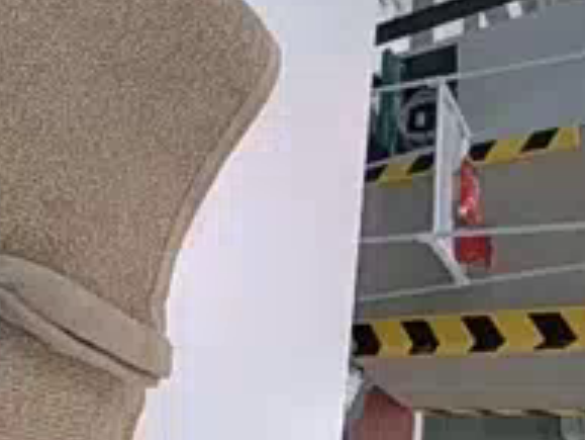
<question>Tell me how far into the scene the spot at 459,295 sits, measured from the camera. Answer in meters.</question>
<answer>Maybe 2.066 meters.</answer>
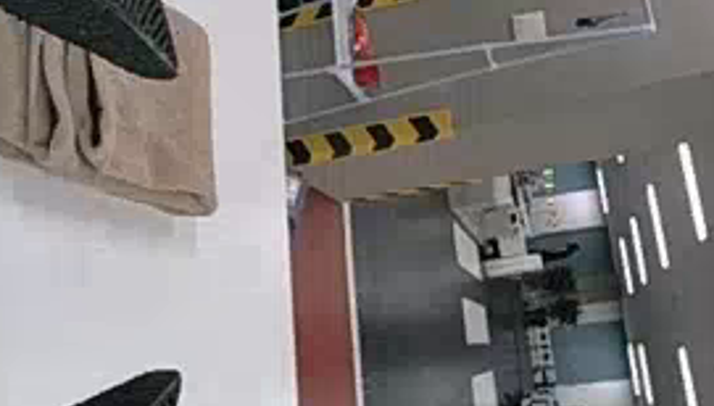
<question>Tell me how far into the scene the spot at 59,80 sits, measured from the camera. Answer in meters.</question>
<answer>Maybe 0.386 meters.</answer>
